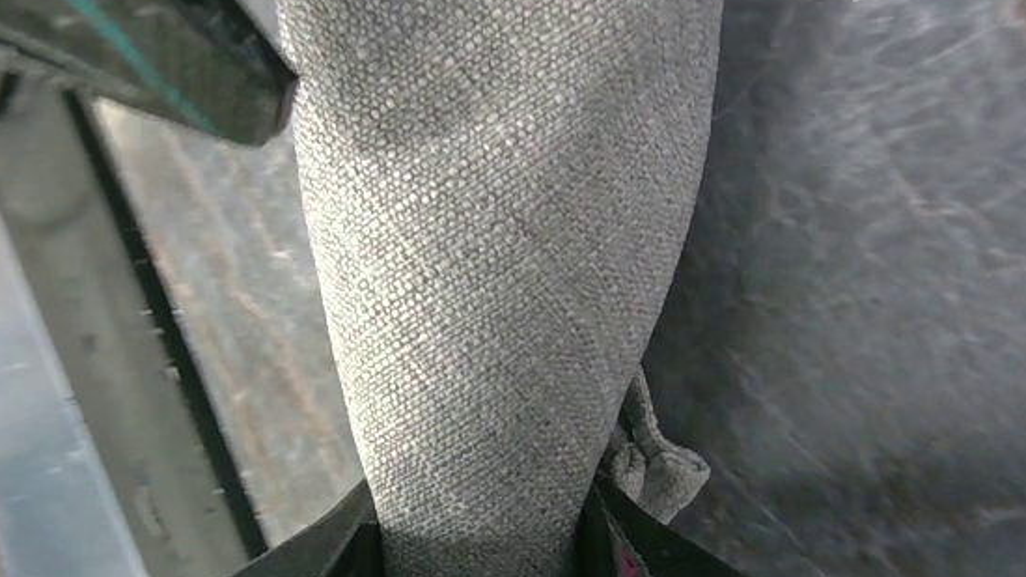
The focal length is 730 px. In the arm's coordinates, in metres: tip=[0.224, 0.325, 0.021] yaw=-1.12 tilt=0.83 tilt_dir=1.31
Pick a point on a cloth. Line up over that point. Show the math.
Cloth: at (508, 90)
Going straight down, the gripper lands at: (532, 454)
Gap right in the image ≈ 0.030 m (as if seen from straight overhead; perspective puts the point's pixel left of the landing spot)
Gap up in the image ≈ 0.073 m
Image right, in the arm's axes = (cos(yaw), sin(yaw)) = (cos(-1.12), sin(-1.12)) = (0.436, -0.900)
Image up, in the arm's axes = (-sin(yaw), cos(yaw)) = (0.900, 0.436)
Move = gap right · image right + gap up · image up = 0.030 · (0.436, -0.900) + 0.073 · (0.900, 0.436) = (0.079, 0.005) m
New position = tip + move = (0.224, 0.325) + (0.079, 0.005) = (0.303, 0.330) m
Distance to move = √(0.079² + 0.005²) = 0.079 m
Already lined up (within 0.02 m)? 0.079 ≥ 0.02, so no
